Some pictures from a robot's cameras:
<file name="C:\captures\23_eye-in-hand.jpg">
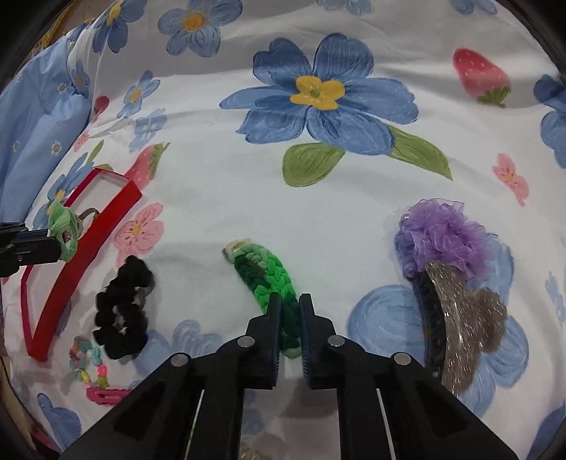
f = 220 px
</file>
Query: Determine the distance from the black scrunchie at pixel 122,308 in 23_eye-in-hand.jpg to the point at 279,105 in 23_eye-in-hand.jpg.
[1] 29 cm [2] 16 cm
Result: [1]
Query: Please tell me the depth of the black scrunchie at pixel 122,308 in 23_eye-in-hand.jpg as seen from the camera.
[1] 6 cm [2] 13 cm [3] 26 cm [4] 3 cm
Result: [2]
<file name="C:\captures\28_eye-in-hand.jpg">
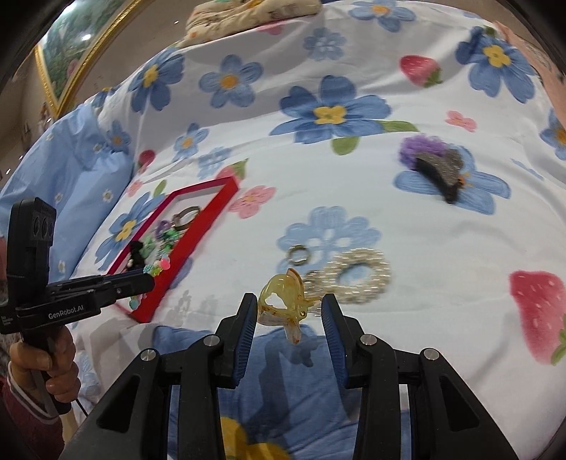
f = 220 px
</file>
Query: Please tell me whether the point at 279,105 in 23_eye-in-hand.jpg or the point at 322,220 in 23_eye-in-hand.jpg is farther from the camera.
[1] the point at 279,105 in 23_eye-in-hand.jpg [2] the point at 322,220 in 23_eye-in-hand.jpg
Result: [1]
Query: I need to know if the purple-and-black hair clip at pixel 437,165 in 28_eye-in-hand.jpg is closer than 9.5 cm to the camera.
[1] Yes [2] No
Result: [2]
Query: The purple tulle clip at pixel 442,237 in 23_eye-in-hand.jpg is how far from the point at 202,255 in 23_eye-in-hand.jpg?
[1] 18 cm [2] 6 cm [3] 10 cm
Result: [1]
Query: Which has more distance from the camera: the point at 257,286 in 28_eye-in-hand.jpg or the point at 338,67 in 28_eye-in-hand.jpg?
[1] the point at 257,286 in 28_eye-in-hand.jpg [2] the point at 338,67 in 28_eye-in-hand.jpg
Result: [2]
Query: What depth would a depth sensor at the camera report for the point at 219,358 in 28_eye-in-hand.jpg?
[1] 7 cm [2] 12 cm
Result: [1]
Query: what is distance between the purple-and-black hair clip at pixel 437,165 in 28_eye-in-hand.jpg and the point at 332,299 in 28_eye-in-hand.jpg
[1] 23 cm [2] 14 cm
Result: [1]
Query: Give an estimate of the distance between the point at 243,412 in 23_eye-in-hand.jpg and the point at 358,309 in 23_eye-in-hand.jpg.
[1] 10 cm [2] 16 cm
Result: [1]
